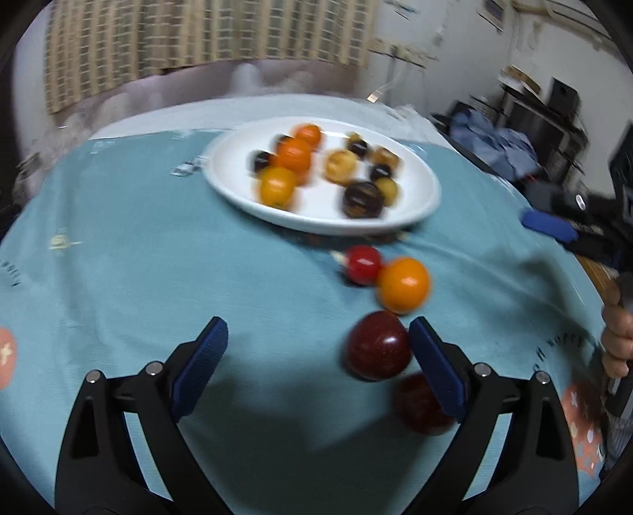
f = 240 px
Is the point at [111, 184] less than 50 cm out from the lens?
[A] Yes
[B] No
[A]

does the point at [332, 363] exceed 30 cm in distance from the camera
[A] Yes
[B] No
[B]

Quick one: the point at [151, 345] or the point at [420, 154], which is farther out from the camera?
[A] the point at [420, 154]
[B] the point at [151, 345]
[A]

camera to the point at [273, 338] distance pls
[A] 14 cm
[B] 9 cm
[A]

